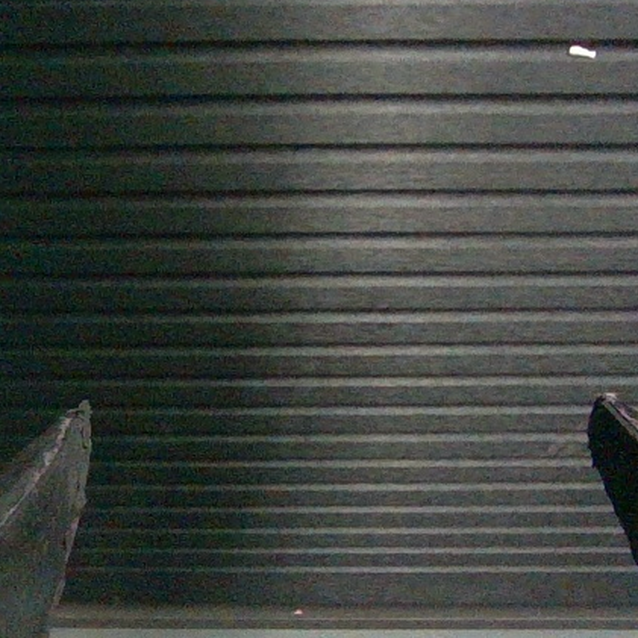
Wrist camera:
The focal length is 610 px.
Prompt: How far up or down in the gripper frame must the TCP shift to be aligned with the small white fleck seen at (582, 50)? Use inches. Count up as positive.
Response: 1.1

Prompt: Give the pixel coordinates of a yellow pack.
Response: not in the image

